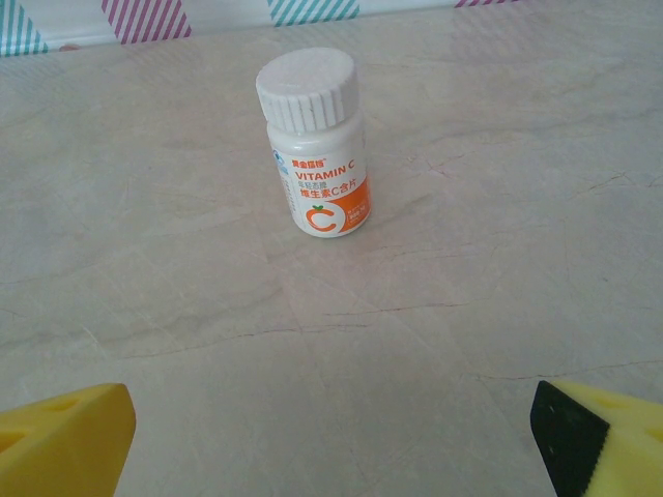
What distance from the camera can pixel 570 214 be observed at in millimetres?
202

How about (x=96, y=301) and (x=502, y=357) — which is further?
(x=96, y=301)

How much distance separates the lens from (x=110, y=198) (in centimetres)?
26.6

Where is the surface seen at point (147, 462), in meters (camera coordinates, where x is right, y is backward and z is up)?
(-0.070, -0.157, -0.083)

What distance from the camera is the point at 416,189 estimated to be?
0.229 meters

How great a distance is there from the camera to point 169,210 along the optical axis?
0.818ft

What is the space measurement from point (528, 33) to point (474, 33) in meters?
0.041

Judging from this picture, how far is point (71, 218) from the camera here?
25.8 centimetres

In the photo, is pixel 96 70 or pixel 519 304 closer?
pixel 519 304

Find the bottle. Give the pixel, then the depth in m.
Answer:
[314,145], 0.168 m

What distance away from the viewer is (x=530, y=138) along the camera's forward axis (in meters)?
0.242

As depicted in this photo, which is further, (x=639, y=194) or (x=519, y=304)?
(x=639, y=194)

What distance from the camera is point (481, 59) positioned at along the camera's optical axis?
306 millimetres

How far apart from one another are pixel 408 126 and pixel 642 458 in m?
0.233

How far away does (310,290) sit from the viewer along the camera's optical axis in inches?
7.75

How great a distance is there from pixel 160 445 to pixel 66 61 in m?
0.436

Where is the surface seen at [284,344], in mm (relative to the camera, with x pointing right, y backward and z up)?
(-19, -181, -42)

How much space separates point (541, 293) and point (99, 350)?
0.673ft
